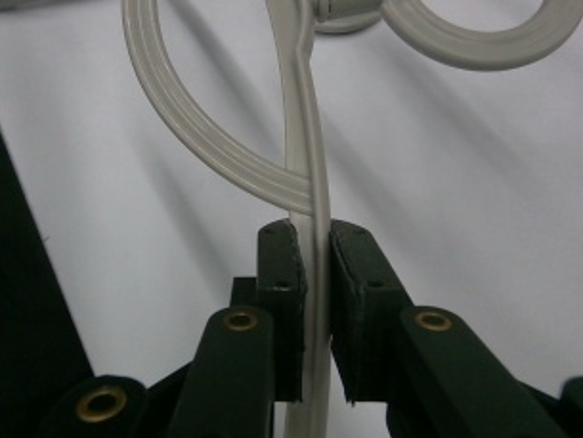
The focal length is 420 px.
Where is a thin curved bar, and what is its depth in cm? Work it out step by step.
Location: (465, 48)
Endpoints: (400, 35), (568, 35)
Size in the image = 568 - 400 = 168 px
Physical size ~ 4.0 cm
Depth = focal length * physical size / size in the image = 420 * 4.0 / 168 = 10.0 cm
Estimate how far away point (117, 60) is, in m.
0.212
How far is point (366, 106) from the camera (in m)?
0.187
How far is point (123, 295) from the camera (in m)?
0.167
